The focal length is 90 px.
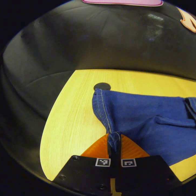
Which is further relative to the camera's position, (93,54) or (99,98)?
(93,54)

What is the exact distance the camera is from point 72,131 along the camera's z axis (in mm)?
185

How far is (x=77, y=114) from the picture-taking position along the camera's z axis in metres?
0.220

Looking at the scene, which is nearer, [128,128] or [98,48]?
[128,128]

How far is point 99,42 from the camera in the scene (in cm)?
24.6

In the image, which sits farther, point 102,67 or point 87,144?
point 102,67

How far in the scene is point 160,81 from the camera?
0.283 metres

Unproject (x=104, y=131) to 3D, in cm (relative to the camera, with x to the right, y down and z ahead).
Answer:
(1.1, 8.1, 17.4)

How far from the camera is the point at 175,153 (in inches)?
3.38

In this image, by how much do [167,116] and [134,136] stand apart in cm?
10.9

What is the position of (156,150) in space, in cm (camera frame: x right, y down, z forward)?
(10.4, 11.6, 10.9)

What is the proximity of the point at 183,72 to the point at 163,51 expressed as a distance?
0.657ft

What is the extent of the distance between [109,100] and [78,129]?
0.354 feet

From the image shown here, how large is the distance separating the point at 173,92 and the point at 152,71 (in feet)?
0.490

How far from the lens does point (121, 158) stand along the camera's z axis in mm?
69

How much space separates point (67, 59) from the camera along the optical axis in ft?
1.029

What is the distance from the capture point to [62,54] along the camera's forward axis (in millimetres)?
288

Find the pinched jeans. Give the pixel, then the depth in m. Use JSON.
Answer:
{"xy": [160, 120], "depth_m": 0.151}
